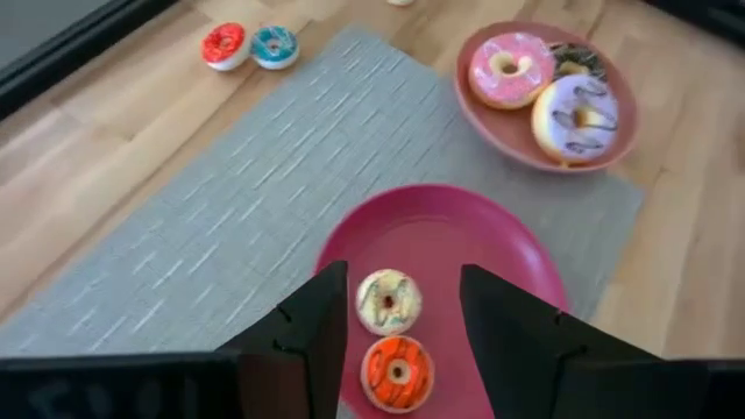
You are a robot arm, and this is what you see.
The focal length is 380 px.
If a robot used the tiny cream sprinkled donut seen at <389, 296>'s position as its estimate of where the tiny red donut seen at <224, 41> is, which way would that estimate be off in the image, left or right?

Right

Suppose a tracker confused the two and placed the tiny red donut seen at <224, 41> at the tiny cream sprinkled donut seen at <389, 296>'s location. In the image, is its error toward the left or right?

Right

